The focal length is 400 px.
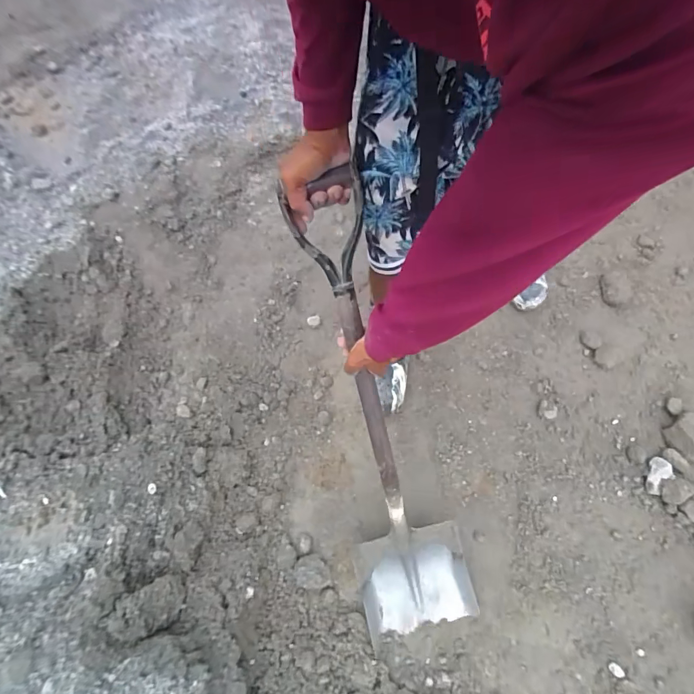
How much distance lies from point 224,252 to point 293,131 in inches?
23.34

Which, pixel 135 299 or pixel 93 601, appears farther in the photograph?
pixel 135 299

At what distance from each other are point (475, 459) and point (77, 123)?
2.124 metres

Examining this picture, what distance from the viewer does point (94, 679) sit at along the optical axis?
0.640 meters

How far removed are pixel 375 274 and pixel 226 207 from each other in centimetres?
85.6

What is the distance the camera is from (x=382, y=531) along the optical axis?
3.027 feet

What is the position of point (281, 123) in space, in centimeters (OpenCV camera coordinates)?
(-26.3, -90.3, 160.0)

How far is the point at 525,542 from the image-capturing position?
0.908 meters

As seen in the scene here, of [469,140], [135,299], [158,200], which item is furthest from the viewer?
[158,200]

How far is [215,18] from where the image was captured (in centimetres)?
198.2

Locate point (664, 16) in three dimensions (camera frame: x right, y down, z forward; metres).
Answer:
(0.094, -0.097, 0.117)

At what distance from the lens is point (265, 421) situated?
3.558 feet

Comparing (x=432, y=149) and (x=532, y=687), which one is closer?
(x=432, y=149)

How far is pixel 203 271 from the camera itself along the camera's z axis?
4.306ft

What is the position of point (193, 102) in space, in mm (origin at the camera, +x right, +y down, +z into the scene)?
(-665, -1061, 1719)

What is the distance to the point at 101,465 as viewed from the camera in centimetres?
95.4

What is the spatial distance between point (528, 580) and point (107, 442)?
1.049 m

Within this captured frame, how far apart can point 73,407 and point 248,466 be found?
0.493 meters

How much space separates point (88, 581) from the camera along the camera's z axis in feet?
2.650

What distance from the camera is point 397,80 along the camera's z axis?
1.592ft

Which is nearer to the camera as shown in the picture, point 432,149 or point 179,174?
point 432,149

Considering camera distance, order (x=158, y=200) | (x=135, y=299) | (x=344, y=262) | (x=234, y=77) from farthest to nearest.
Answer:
1. (x=234, y=77)
2. (x=158, y=200)
3. (x=135, y=299)
4. (x=344, y=262)

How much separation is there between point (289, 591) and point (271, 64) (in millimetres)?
2014
